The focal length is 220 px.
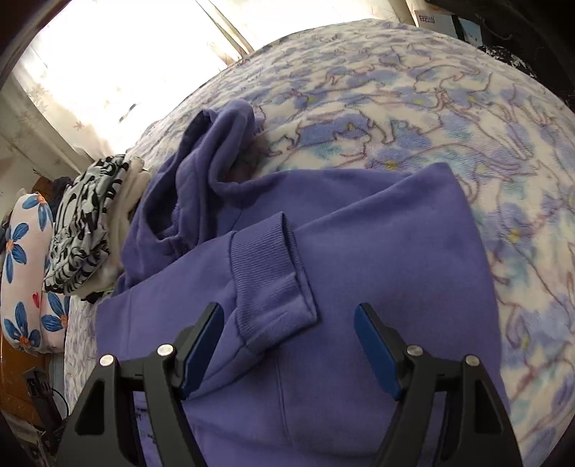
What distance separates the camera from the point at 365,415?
96 mm

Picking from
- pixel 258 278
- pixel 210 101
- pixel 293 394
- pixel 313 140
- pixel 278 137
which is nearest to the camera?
pixel 293 394

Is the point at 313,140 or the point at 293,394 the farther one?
the point at 313,140

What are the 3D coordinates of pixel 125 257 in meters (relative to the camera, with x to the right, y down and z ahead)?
(-0.230, 0.014, 0.249)

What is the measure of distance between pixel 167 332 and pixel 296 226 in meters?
0.161

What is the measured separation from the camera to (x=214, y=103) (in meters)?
0.446

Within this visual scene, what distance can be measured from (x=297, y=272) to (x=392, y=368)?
3.95 inches

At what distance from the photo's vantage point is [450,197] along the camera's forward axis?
12.0 cm

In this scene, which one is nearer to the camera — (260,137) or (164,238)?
(164,238)

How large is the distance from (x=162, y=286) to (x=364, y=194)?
0.220 metres

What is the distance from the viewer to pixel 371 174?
0.169m

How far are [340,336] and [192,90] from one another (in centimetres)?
122.5

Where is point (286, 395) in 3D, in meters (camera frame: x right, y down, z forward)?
(-0.001, 0.096, 0.120)

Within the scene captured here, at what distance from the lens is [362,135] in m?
0.205

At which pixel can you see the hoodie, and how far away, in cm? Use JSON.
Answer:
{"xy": [359, 223], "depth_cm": 15.4}

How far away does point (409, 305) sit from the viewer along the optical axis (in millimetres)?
114

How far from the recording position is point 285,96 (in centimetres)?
31.2

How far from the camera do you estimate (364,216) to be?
0.502ft
